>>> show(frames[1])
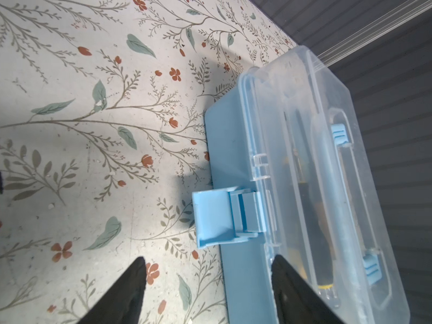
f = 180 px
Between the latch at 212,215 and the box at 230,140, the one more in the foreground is the latch.
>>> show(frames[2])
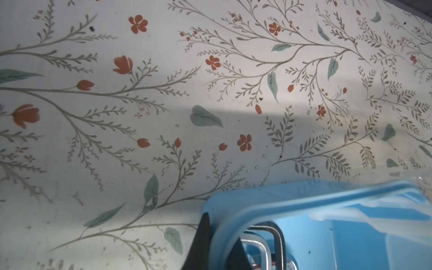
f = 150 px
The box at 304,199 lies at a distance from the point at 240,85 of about 0.11 m.
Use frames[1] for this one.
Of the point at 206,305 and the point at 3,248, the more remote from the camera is the point at 206,305.
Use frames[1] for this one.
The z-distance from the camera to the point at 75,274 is 0.12 m.
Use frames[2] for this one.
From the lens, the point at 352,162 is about 0.19 m away.
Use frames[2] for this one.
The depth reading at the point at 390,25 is 0.24 m.
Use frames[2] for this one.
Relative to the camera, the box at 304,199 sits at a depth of 0.08 m.
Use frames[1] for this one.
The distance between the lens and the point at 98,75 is 0.16 m.
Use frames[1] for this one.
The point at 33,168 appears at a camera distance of 0.12 m.
